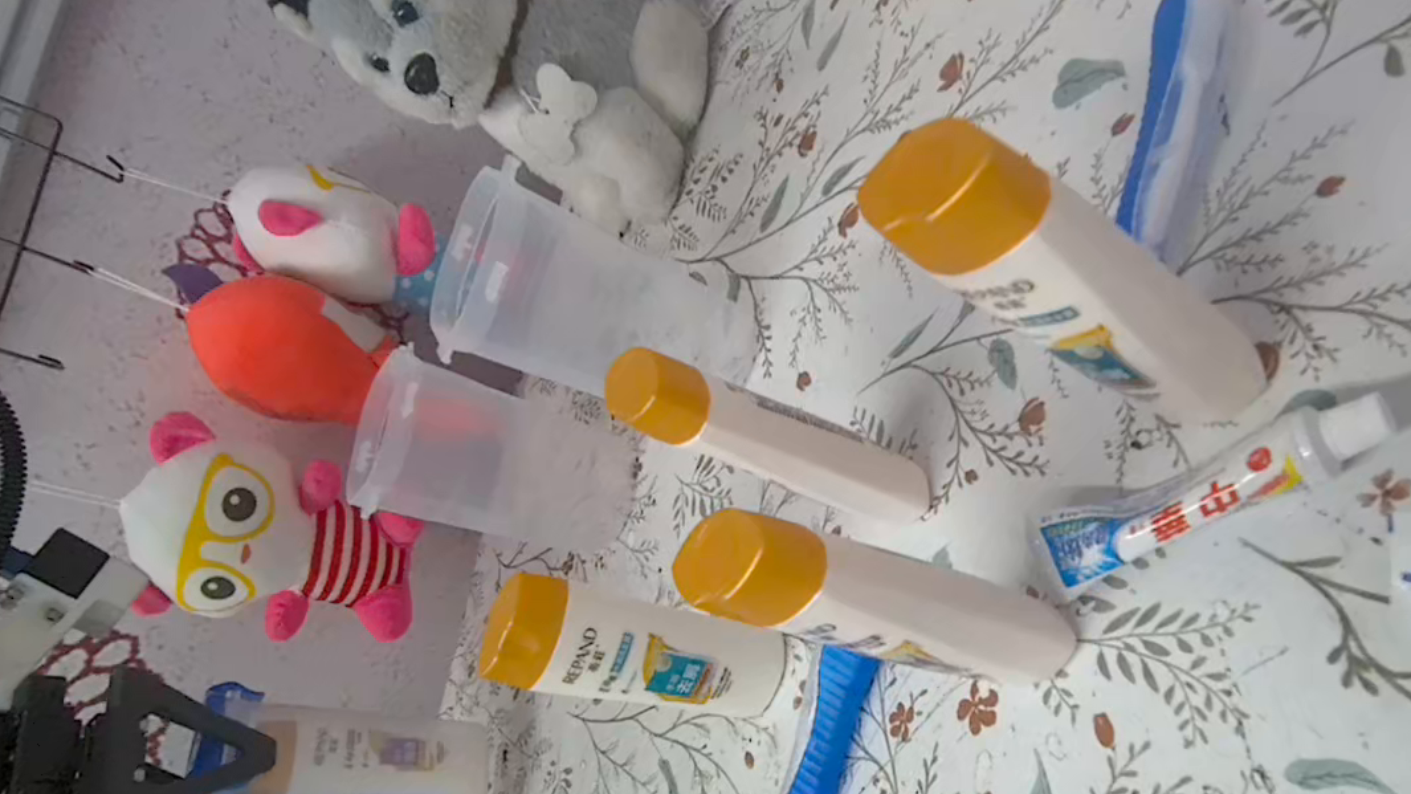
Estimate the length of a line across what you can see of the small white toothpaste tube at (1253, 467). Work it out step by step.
Actual span ≈ 9.4 cm
Opposite edges: (1047, 557), (1389, 408)
Apparent span = √((1389 − 1047)² + (557 − 408)²) = 373 px
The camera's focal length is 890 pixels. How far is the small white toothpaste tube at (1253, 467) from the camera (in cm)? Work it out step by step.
Distance from the camera = focal length × actual span / apparent span = 890 × 9.4 / 373 = 22.4 cm
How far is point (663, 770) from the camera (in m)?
0.440
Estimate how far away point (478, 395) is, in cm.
47.5
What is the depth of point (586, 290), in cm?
40.3
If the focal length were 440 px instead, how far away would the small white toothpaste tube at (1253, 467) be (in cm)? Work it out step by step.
Distance from the camera = focal length × actual span / apparent span = 440 × 9.4 / 373 = 11.1 cm
